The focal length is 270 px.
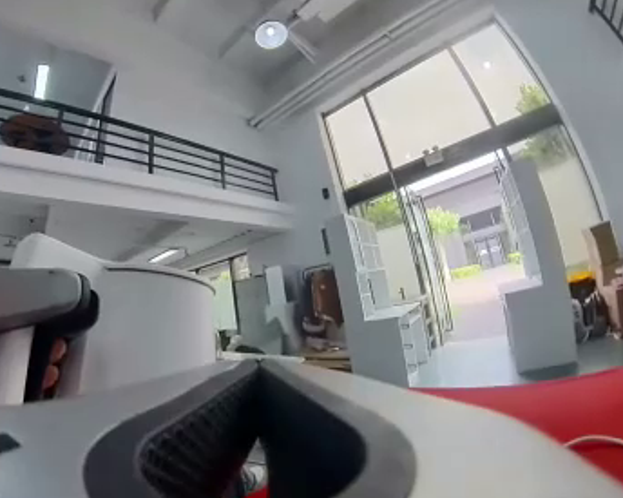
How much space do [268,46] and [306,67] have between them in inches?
36.80

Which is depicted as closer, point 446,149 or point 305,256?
point 446,149

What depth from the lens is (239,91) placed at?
3995mm

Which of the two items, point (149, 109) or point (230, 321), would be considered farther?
point (230, 321)

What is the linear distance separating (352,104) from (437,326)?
3.424m

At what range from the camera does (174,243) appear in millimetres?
4260

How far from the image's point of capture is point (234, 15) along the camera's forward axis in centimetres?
296.8

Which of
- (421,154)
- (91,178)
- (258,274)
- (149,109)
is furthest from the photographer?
(258,274)

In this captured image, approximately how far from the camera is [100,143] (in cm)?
236.2

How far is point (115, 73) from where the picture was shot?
7.964 ft

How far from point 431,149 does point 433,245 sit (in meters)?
1.263

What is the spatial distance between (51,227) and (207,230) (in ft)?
7.014

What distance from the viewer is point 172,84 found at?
304.3 centimetres

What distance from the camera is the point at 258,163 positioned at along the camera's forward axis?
401.5 centimetres

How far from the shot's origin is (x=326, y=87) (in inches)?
150.31

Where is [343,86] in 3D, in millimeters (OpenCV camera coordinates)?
(548, -2440, 3734)

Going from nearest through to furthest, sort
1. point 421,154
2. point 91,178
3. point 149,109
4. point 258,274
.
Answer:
point 91,178 < point 149,109 < point 421,154 < point 258,274

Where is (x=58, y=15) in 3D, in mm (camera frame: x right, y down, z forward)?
(-3036, -2874, 1741)

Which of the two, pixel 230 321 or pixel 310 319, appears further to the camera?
pixel 230 321

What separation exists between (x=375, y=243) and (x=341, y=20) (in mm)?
3339

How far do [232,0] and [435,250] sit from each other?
4412 millimetres

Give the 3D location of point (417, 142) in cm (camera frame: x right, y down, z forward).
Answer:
(146.8, -140.4, 348.6)

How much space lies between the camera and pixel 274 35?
2.872 metres
